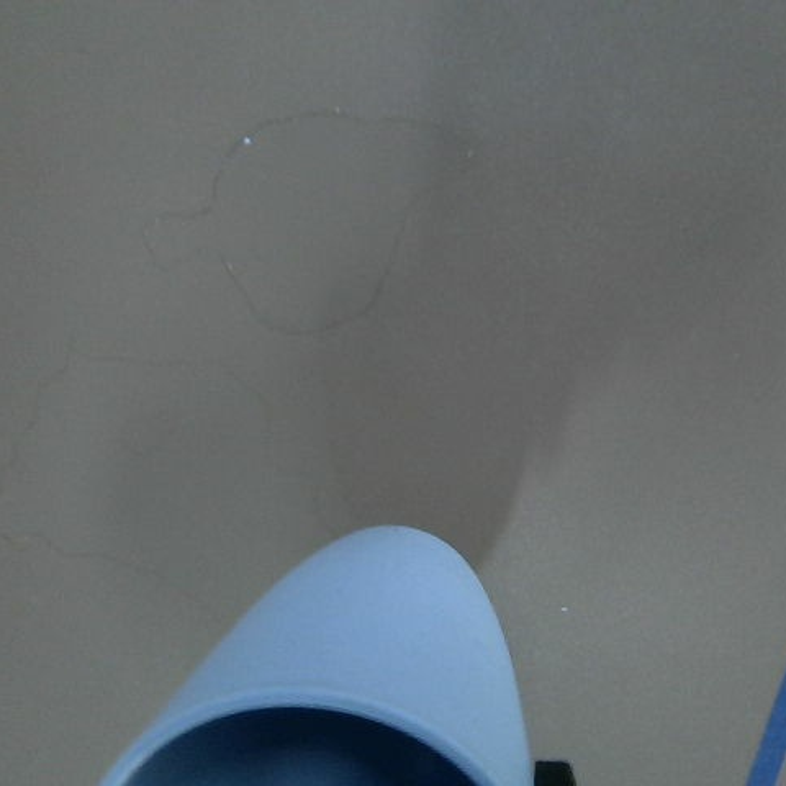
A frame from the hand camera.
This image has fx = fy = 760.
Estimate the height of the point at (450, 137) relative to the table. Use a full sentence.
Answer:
Measured up from the table, the point at (450, 137) is at 0.0 cm.
